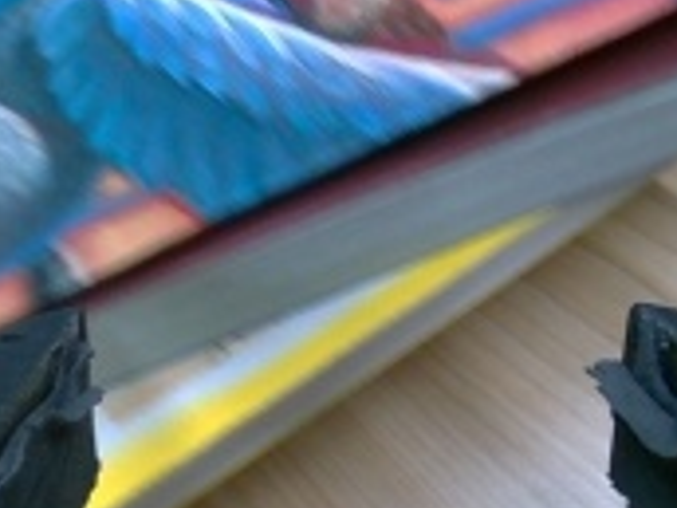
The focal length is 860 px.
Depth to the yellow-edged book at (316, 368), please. About 13.3 cm.
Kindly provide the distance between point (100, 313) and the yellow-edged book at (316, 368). roughly 3.5 cm
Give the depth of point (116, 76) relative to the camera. Looks like 14.0 cm.
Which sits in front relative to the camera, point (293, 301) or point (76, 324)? I'd say point (76, 324).
